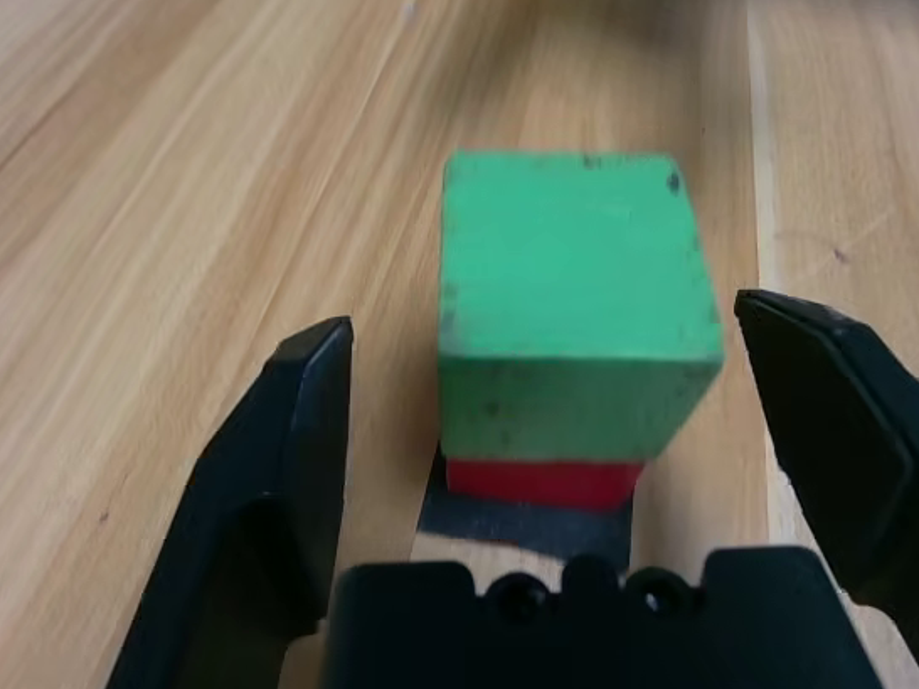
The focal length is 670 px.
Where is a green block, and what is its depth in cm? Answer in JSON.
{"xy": [583, 331], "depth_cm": 9.8}
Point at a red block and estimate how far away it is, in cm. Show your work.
Location: (578, 486)
Opposite edges: (448, 483), (633, 486)
Size in the image = sqrt((633 - 448)^2 + (486 - 483)^2) = 185 px
Physical size ≈ 4.1 cm
Depth = focal length * physical size / size in the image = 670 * 4.1 / 185 = 14.8 cm
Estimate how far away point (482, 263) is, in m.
0.105
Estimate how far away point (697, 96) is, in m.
0.244
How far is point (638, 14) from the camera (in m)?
0.270
